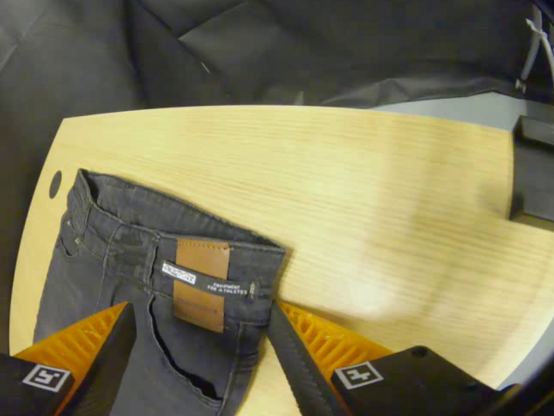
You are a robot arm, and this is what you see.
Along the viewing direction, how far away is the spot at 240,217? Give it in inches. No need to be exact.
7 inches.
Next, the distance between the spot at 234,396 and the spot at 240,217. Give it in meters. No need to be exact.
0.14 meters.
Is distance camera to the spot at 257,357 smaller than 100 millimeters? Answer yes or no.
No.
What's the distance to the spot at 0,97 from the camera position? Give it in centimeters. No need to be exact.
29 centimeters.
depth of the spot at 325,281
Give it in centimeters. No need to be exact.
15 centimeters.
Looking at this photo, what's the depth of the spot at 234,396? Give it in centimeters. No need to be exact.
14 centimeters.
